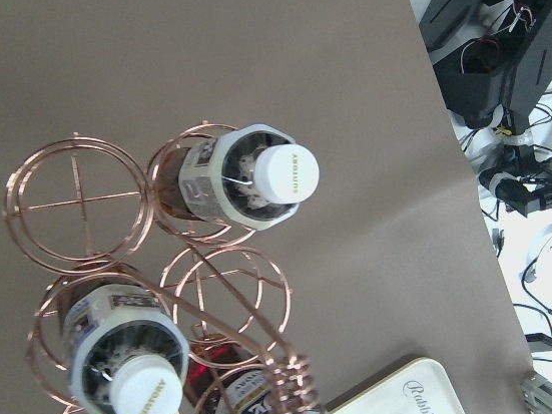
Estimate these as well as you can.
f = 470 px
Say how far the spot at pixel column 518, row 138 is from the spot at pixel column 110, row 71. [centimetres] Around 57.6 centimetres
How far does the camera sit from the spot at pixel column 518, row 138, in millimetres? Around 695 millimetres
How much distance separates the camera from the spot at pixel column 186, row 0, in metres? Around 0.520 metres
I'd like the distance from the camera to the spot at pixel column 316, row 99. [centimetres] Around 56.1 centimetres
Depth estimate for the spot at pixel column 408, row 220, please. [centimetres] Around 60.1 centimetres
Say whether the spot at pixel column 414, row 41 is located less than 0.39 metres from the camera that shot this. No
